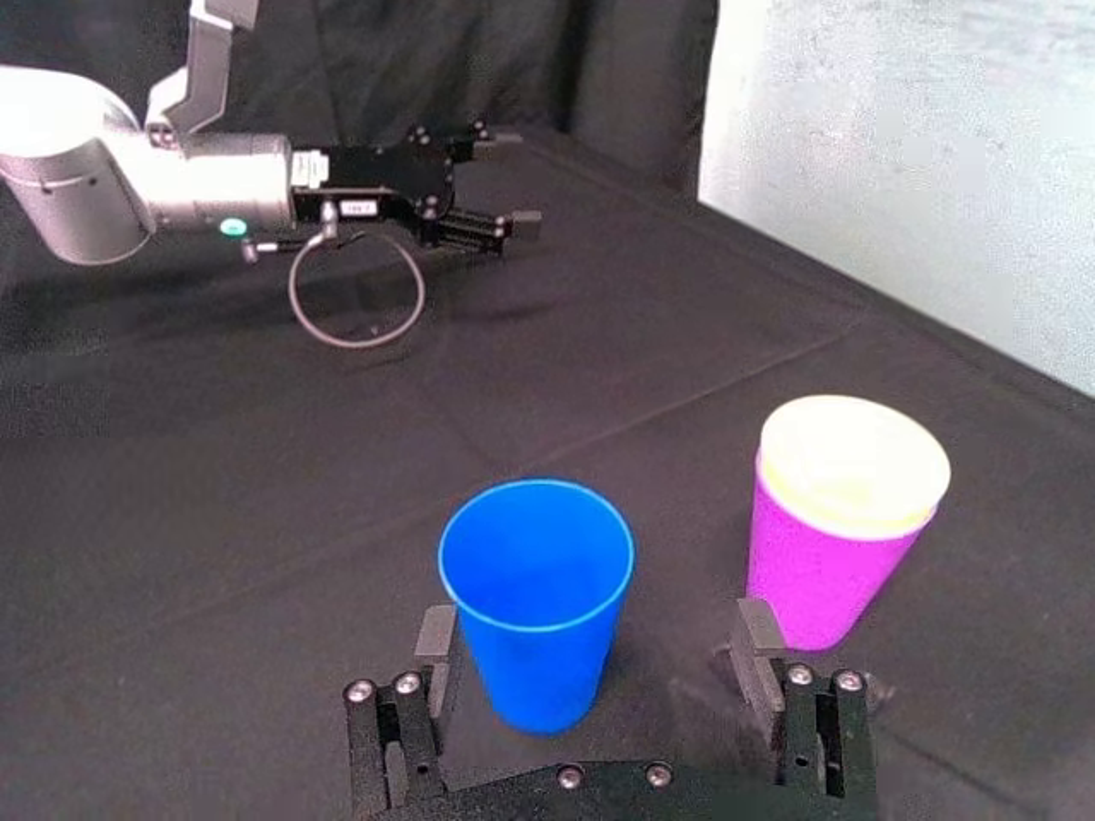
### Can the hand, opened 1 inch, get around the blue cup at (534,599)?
no

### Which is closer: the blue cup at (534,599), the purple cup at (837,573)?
the purple cup

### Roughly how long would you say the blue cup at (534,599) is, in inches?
roughly 3.6 inches

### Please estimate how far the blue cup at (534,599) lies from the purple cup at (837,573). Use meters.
roughly 0.117 meters

